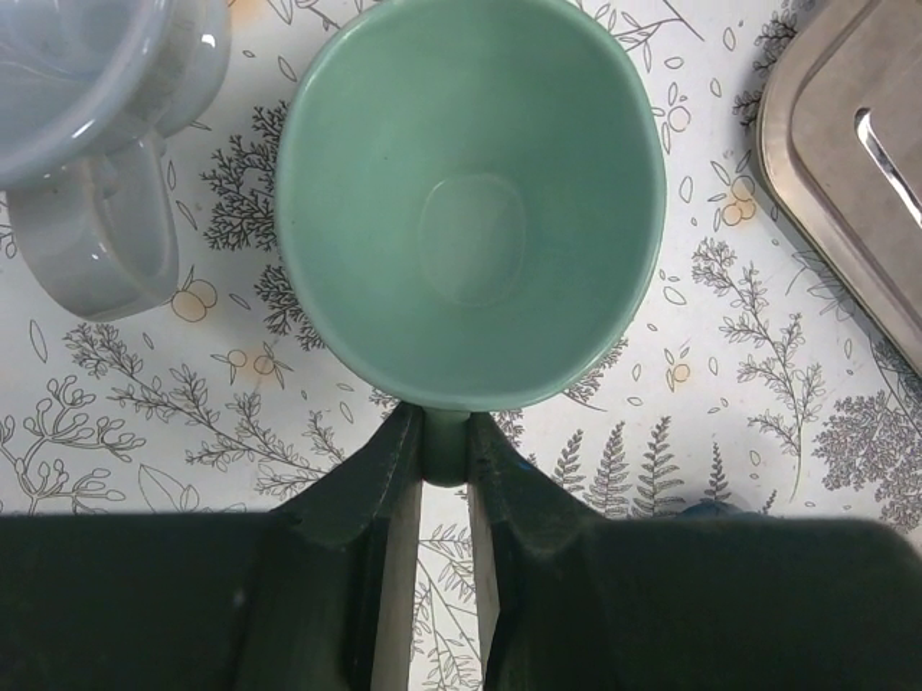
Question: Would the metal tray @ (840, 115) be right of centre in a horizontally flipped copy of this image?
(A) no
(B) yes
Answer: A

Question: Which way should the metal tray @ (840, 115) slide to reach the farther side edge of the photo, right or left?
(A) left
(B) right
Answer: A

